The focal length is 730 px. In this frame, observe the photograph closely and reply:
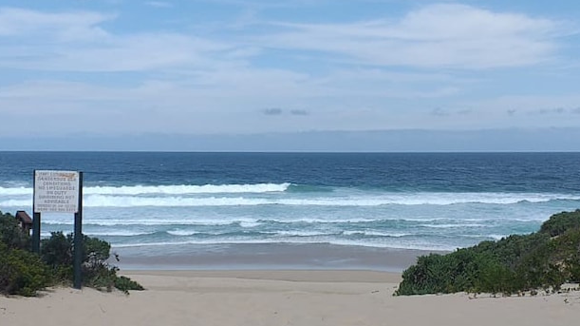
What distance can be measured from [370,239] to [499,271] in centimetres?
1613

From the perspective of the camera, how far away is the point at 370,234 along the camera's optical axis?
90.1ft

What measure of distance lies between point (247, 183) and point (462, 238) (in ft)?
120

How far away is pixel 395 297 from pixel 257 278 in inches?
333

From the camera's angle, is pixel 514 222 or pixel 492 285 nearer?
pixel 492 285

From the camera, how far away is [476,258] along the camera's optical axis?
12009 millimetres

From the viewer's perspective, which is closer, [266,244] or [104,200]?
[266,244]

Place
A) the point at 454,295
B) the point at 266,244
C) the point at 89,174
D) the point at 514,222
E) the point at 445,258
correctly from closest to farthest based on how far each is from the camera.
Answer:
the point at 454,295 → the point at 445,258 → the point at 266,244 → the point at 514,222 → the point at 89,174

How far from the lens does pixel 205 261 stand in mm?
21698

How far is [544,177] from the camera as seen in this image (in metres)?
71.5

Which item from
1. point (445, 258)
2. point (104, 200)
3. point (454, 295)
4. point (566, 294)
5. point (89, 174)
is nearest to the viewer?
point (566, 294)

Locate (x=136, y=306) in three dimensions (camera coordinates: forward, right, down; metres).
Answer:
(9.23, -1.91, 1.80)

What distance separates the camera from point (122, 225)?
30.6 meters

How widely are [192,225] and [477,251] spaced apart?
18.8m

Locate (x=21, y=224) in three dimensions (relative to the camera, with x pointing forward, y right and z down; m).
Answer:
(11.58, -4.11, 0.96)

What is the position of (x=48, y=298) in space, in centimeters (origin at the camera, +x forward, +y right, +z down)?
(942, -303, 172)

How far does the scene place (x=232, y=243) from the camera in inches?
997

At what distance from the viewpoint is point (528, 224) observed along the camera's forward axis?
29795mm

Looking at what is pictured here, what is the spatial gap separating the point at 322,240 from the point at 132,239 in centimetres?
677

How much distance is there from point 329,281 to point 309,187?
3642 cm

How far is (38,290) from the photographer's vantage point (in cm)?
981

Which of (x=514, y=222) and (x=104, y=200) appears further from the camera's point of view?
(x=104, y=200)

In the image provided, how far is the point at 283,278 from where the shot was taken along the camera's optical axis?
18382 millimetres
